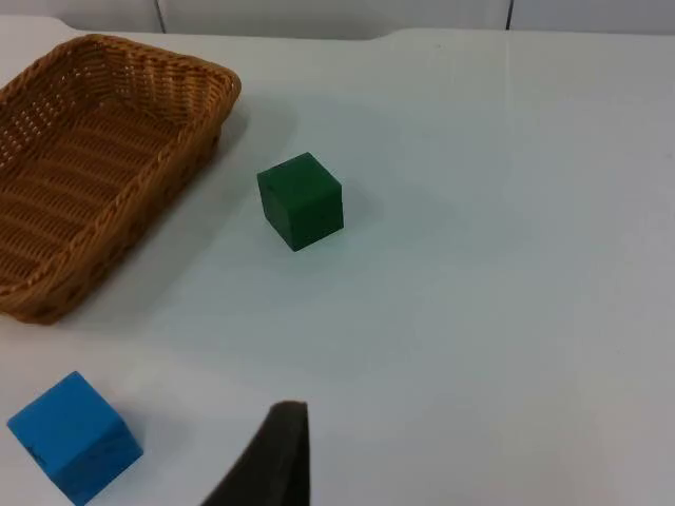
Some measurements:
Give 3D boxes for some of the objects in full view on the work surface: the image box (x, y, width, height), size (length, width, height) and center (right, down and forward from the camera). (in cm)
- green cube: [257, 153, 87, 98]; [5.1, 5.0, 4.9]; [-3.0, -3.7, 51.6] cm

